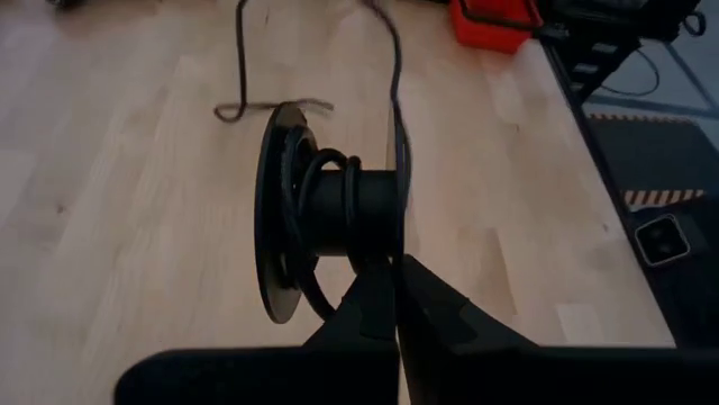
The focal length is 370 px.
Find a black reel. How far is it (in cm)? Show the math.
Position in the image: (328, 212)
Edge pixels: (255, 213), (402, 213)
Size in the image = 402 − 255 = 147 px
True size ≈ 4.3 cm
Distance = focal length × true size / size in the image = 370 × 4.3 / 147 = 10.8 cm
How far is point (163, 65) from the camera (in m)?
0.401
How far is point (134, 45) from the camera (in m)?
0.407
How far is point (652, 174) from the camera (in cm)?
160.9
